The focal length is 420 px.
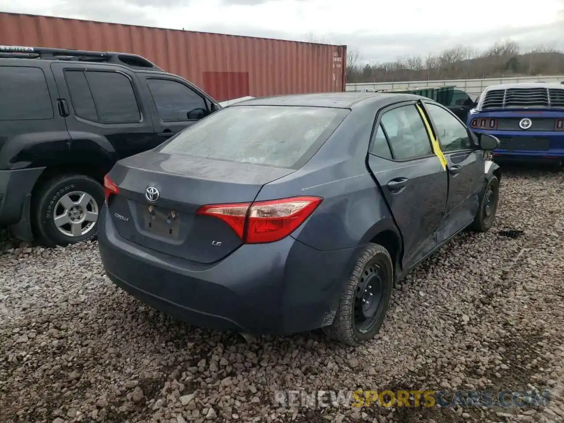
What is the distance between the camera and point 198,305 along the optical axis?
2207 millimetres

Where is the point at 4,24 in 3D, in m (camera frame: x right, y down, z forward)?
(-4.52, -3.05, 6.91)

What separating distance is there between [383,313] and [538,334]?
1.08 meters

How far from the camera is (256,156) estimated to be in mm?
2521

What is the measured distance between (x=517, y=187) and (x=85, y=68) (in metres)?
6.51

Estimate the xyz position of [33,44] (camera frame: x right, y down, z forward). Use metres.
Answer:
(-4.23, -2.85, 7.23)

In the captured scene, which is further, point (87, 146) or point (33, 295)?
point (87, 146)

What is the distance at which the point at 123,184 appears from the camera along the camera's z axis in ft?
8.30

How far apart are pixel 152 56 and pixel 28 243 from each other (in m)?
5.64

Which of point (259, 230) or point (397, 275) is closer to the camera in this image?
point (259, 230)

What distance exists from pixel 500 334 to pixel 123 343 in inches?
99.9

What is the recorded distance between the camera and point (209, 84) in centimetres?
987

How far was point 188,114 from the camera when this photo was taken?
5.29m

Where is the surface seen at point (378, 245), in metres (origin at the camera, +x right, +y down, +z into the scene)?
(0.60, 0.21, 2.63)

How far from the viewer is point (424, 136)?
3391 millimetres

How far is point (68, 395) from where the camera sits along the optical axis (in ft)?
7.63

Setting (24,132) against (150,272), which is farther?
(24,132)

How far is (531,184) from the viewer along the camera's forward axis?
7059mm

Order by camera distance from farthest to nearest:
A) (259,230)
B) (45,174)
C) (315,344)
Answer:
(45,174)
(315,344)
(259,230)

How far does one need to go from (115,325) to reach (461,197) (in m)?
3.10

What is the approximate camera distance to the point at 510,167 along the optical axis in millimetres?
8438

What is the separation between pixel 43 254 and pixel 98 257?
0.57m

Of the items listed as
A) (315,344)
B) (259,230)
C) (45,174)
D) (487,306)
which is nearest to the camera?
(259,230)
